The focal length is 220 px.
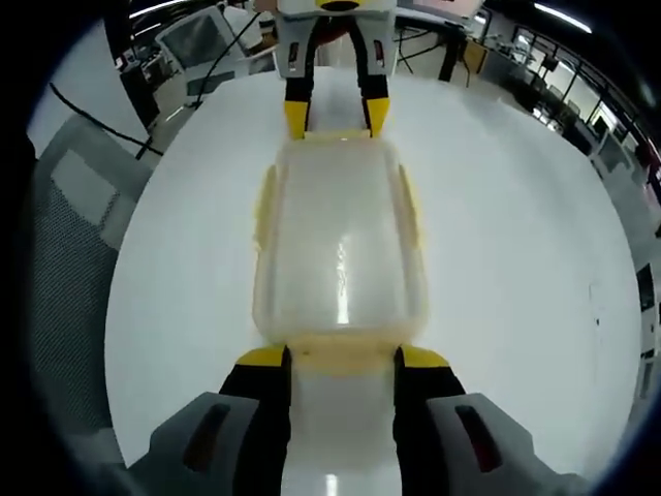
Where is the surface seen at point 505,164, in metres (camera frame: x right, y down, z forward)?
(0.217, -0.114, 0.208)

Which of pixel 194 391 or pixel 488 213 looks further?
pixel 488 213

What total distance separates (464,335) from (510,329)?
0.050 metres

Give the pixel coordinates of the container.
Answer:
(339, 243)

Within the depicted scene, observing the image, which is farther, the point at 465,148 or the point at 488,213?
the point at 465,148

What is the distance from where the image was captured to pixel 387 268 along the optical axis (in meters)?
0.140

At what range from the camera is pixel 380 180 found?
17.4 centimetres

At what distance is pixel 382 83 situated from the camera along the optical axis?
0.140 meters

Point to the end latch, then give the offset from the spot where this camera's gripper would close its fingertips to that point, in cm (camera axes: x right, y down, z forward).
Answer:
(341,354), offset (-1.0, 0.3, -1.1)

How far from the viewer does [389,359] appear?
11.6 cm

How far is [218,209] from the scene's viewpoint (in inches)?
6.48

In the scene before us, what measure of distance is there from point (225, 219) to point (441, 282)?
6.77 inches

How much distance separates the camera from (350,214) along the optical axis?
15.8cm

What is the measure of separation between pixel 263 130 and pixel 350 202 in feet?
0.473

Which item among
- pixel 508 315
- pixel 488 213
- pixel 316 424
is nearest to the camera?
pixel 316 424

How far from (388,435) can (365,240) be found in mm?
133

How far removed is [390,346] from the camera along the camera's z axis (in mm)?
119

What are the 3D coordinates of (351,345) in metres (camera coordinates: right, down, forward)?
(0.008, 0.053, 0.118)

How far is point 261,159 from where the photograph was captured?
18.9 cm
